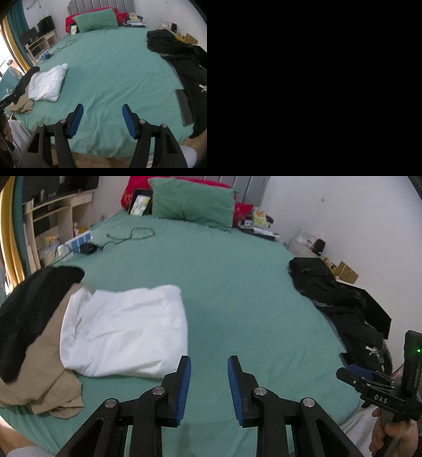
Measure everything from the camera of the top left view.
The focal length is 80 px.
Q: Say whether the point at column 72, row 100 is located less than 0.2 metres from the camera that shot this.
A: No.
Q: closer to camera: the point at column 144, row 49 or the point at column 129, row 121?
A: The point at column 129, row 121.
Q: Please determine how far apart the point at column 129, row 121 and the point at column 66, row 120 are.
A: About 0.071 metres.
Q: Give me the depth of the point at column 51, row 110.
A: About 0.278 metres.
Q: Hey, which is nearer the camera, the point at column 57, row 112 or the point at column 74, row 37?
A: The point at column 57, row 112.
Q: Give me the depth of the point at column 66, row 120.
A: About 0.076 metres.
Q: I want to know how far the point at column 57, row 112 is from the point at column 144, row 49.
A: About 0.605 metres.
